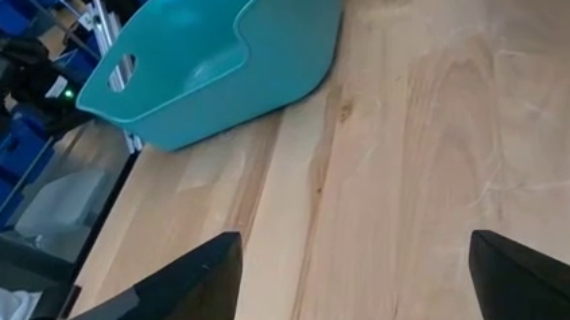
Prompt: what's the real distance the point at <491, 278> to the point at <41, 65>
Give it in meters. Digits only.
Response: 0.647

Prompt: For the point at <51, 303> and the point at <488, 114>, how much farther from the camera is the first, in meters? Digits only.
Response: 0.147

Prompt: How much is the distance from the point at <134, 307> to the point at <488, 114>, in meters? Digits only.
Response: 0.181

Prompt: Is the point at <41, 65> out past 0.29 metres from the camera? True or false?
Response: True.

